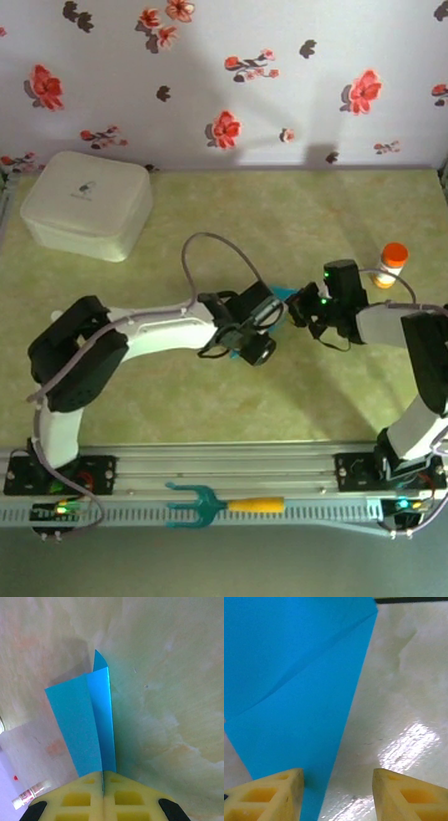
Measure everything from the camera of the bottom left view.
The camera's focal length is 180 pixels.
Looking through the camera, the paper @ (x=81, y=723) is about 0.118 m away.
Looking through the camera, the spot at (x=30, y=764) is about 0.339 m away.
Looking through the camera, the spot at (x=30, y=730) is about 0.241 m away.
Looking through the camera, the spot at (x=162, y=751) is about 0.086 m away.
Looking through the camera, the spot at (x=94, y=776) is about 0.084 m away.
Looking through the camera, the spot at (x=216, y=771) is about 0.071 m away.
